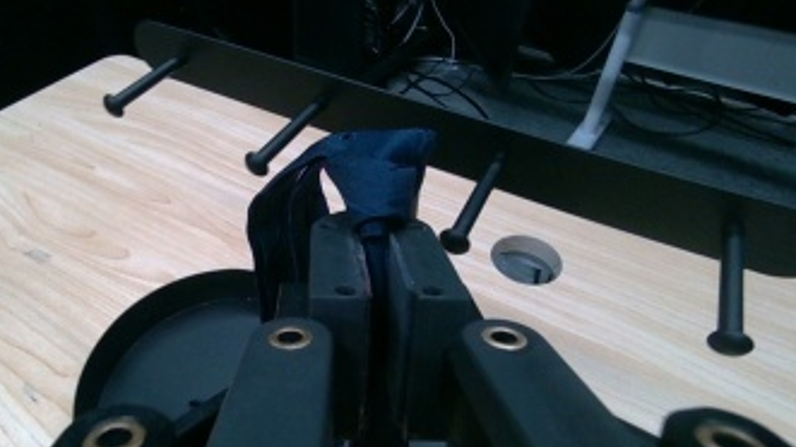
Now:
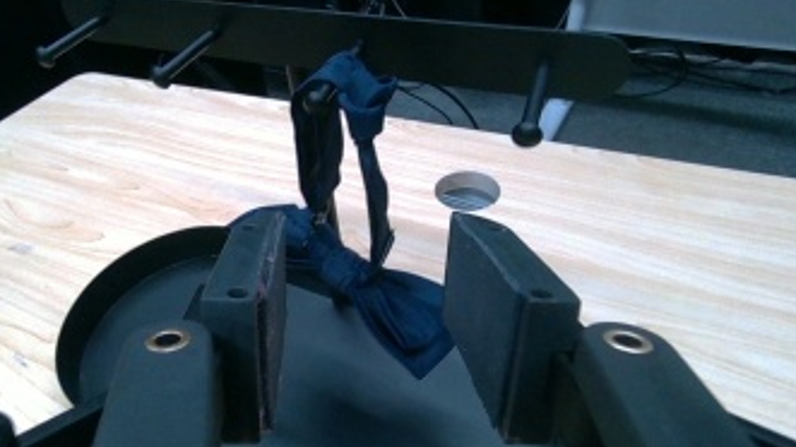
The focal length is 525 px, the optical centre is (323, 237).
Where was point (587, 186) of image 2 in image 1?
[657, 273]
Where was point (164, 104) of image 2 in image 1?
[202, 105]
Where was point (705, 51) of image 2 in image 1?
[742, 98]
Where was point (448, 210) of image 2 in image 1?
[505, 280]
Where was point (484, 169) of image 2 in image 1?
[544, 235]
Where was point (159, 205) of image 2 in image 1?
[192, 226]
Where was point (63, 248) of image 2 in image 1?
[84, 263]
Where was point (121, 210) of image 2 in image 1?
[149, 225]
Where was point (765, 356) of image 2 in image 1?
out of view
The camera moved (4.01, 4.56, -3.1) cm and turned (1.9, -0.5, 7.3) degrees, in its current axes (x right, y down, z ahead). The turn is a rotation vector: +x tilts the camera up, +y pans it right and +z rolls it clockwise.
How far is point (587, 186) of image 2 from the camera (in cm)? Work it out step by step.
Same point in image 1: (657, 273)
Lens distortion: small
With the camera's turn undone = (657, 273) rotated by (-1.9, 0.5, -7.3) degrees = (667, 247)
Shift in x = 667 - 587 = 80 px
Pixels from centre = 667 - 323 = 344 px
Depth = (focal length · move right - pixels from centre · move ahead) / shift = (525 · 4.01 - 344 · (-3.1)) / 80 = (2105.25 - (-1066.4)) / 80 = 3171.65 / 80 = 39.6 cm
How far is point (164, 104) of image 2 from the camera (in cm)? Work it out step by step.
Same point in image 1: (202, 105)
Lens distortion: small
With the camera's turn undone = (202, 105) rotated by (-1.9, 0.5, -7.3) degrees = (193, 140)
Shift in y = 140 - 104 = 36 px
Pixels from centre = 140 - 237 = -97 px
Depth = (focal length · move down - pixels from centre · move ahead) / shift = (525 · 4.56 - (-97) · (-3.1)) / 36 = (2394 - 300.7) / 36 = 2093.3 / 36 = 58.1 cm
